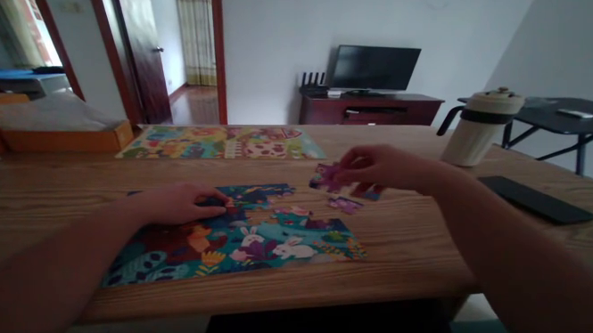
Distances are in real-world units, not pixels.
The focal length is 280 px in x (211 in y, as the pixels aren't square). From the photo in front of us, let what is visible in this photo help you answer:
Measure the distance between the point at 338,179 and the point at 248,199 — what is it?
0.15 m

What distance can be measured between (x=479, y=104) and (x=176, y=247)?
654 millimetres

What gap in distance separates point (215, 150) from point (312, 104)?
213.2 centimetres

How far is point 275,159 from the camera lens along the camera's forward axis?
2.078 feet

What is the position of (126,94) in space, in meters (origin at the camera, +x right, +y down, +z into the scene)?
(-1.510, -0.851, 2.499)

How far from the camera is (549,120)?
1664mm

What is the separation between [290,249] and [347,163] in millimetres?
171

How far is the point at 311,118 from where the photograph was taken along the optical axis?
8.642 ft

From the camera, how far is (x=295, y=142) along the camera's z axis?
2.508 ft

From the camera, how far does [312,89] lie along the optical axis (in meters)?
2.77

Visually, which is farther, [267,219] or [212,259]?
[267,219]

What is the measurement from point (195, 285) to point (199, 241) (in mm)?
78

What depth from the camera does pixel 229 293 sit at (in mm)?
263

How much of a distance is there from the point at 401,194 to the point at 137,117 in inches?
113.19

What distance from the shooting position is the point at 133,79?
2562mm

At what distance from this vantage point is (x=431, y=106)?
116.22 inches

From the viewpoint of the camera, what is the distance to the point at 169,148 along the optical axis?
653 millimetres

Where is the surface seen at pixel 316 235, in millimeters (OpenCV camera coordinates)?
(26, 121, 367)

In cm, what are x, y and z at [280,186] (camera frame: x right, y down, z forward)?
(-2.9, 4.7, 49.9)

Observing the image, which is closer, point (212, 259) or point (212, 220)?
point (212, 259)
